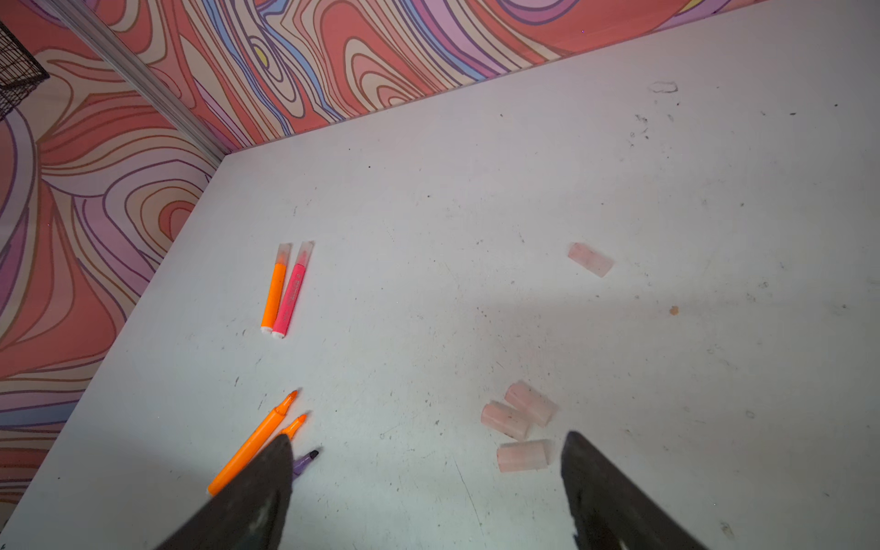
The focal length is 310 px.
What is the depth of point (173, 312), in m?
0.510
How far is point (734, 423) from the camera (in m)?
0.212
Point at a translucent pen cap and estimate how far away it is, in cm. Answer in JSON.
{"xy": [304, 255], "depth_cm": 46.1}
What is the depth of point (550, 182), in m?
0.369
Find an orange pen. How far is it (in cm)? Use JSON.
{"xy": [276, 417], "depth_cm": 33.3}
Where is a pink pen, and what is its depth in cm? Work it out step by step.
Pixel: (285, 310)
Edge pixels: (277, 338), (307, 241)
Size in pixels = √((307 − 277)² + (338 − 241)²) = 102 px
Physical size ≈ 14.4 cm
Distance from the camera = focal length × physical size ÷ size in pixels = 310 × 14.4 ÷ 102 = 43.8 cm
